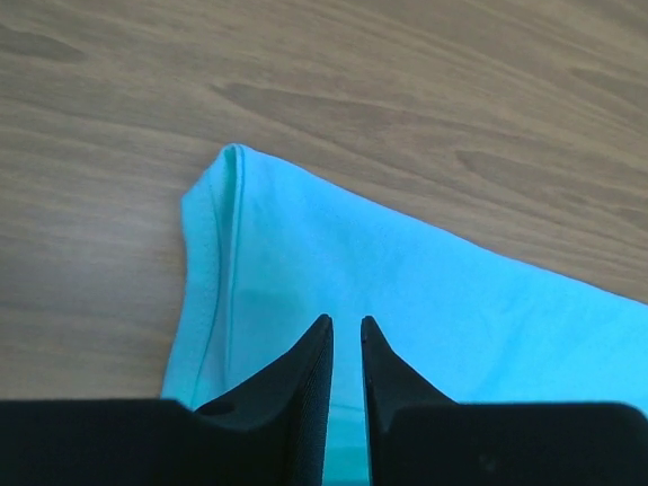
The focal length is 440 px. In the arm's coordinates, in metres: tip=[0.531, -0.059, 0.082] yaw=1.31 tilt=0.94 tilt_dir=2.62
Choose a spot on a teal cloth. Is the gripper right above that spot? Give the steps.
Teal cloth: pixel (289, 248)
Going straight down, the gripper lands at: (310, 313)
Error right in the image ≈ -0.010 m
Error up in the image ≈ 0.028 m
Image right, in the arm's axes = (cos(yaw), sin(yaw)) = (cos(1.31), sin(1.31)) = (0.258, 0.966)
Image up, in the arm's axes = (-sin(yaw), cos(yaw)) = (-0.966, 0.258)
Move = error right × image right + error up × image up = -0.010 × (0.258, 0.966) + 0.028 × (-0.966, 0.258) = (-0.030, -0.002) m
New position = tip + move = (0.531, -0.059) + (-0.030, -0.002) = (0.501, -0.061) m
Distance to move = √((-0.030)² + (-0.002)²) = 0.030 m
Lined up (within 0.02 m)? 0.030 ≥ 0.02, so no
